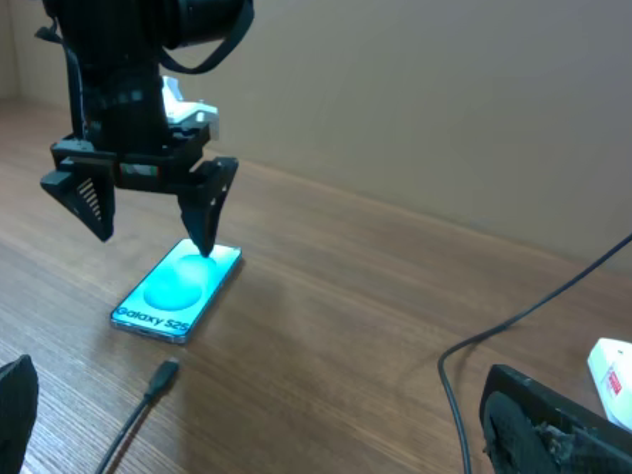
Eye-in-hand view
Please tell me the depth of the phone as seen from the camera. Measure in centimeters. 37.6
The phone sits on which side of the fingers, left or right? left
